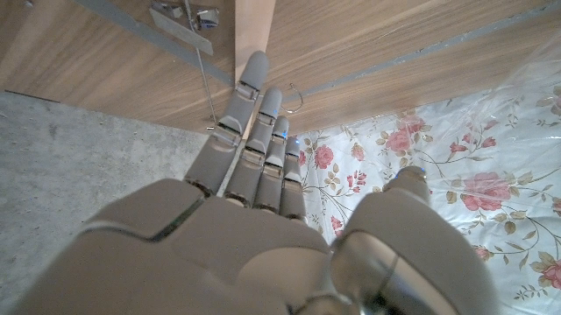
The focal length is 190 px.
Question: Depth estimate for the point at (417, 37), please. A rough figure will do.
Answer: Roughly 0.22 metres.

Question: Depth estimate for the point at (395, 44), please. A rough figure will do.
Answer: Roughly 0.23 metres.

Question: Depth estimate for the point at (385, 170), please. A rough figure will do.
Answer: Roughly 0.54 metres.

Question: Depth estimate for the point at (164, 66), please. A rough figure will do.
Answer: Roughly 0.22 metres.

